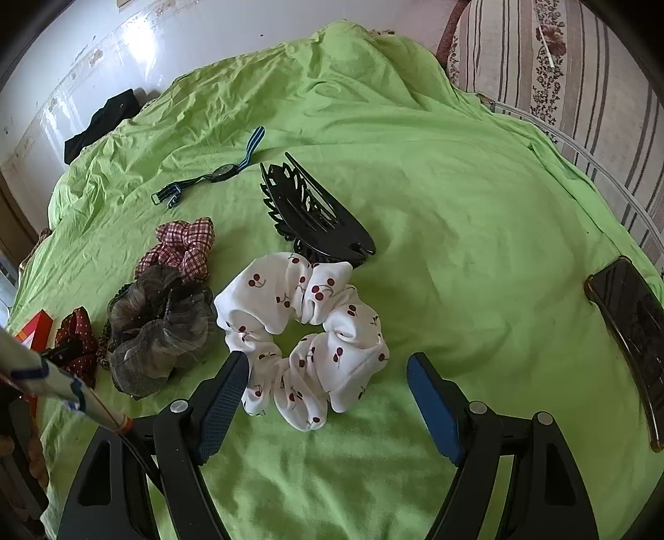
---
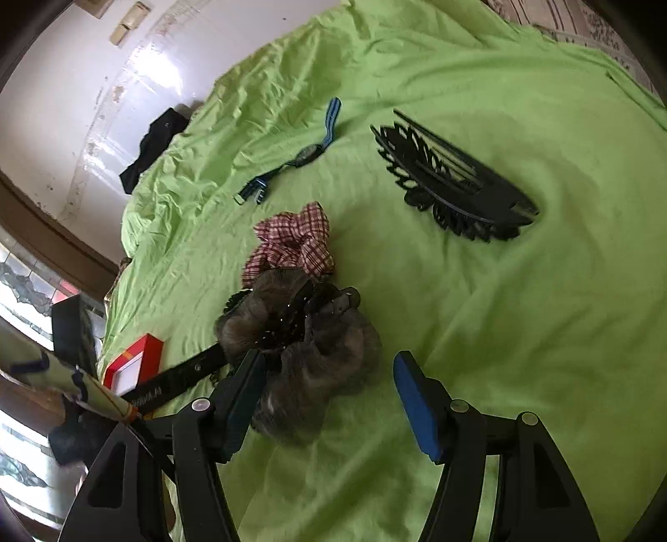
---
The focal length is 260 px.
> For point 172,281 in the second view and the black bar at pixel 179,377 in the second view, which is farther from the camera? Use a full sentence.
When point 172,281 in the second view and the black bar at pixel 179,377 in the second view are compared by camera distance, the farther is point 172,281 in the second view.
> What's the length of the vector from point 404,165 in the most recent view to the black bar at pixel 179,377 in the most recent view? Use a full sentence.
The distance from point 404,165 in the most recent view to the black bar at pixel 179,377 in the most recent view is 0.189 m.
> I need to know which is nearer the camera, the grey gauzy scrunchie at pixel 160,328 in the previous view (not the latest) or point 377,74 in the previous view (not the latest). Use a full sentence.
Between the grey gauzy scrunchie at pixel 160,328 in the previous view (not the latest) and point 377,74 in the previous view (not the latest), the one more in the foreground is the grey gauzy scrunchie at pixel 160,328 in the previous view (not the latest).
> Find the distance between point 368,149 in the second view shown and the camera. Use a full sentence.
From the look of it, point 368,149 in the second view shown is 0.243 m from the camera.
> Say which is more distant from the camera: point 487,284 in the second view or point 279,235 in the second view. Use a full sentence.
When point 487,284 in the second view and point 279,235 in the second view are compared by camera distance, the farther is point 279,235 in the second view.
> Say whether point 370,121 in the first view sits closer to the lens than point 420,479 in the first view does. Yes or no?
no
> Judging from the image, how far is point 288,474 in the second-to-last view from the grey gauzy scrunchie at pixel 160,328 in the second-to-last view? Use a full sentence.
Going straight from point 288,474 in the second-to-last view to the grey gauzy scrunchie at pixel 160,328 in the second-to-last view covers 0.109 m.
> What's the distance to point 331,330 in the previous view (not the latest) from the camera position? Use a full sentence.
The depth of point 331,330 in the previous view (not the latest) is 0.119 m.
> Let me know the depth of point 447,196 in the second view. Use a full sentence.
The estimated depth of point 447,196 in the second view from the camera is 0.123 m.
